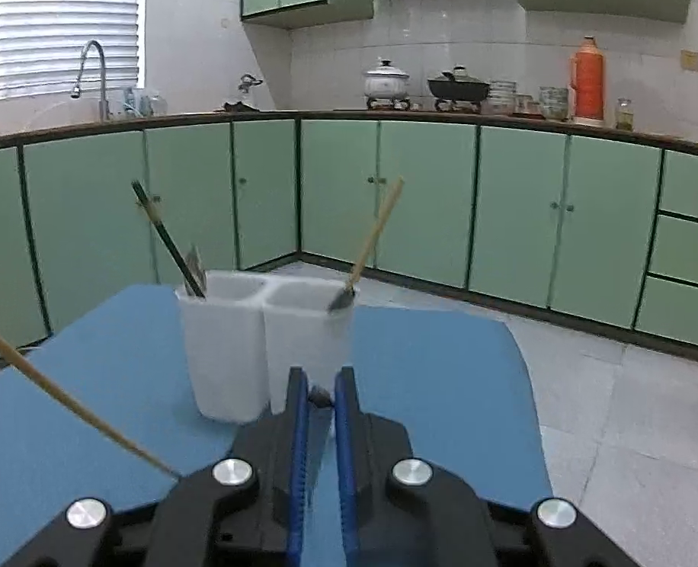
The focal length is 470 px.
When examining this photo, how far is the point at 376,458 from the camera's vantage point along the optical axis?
0.300ft

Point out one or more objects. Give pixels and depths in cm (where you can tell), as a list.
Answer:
- blue cloth-covered table (440, 380): 47.7 cm
- pale wooden chopstick (56, 390)
- white plastic two-compartment holder (265, 350): 38.2 cm

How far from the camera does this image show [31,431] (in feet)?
1.147

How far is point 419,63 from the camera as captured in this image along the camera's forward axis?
2281 millimetres

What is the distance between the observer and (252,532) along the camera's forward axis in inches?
2.75

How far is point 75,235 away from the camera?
1.424 meters

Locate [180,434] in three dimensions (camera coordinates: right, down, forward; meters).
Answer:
(-0.147, 0.135, 0.380)

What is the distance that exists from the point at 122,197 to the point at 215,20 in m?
1.328

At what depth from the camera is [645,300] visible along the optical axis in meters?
1.491

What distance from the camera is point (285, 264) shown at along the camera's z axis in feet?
7.864

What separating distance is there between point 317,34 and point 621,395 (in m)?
2.522

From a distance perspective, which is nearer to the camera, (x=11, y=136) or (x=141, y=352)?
(x=141, y=352)

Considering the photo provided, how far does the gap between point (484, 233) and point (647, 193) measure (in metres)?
0.684

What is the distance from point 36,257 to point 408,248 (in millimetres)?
1512

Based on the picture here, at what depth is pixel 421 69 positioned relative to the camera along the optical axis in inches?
90.01

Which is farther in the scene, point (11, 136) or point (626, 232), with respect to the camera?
point (626, 232)

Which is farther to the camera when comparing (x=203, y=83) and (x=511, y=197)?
(x=203, y=83)

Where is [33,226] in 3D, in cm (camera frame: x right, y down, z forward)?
(-104.2, -18.3, 129.3)
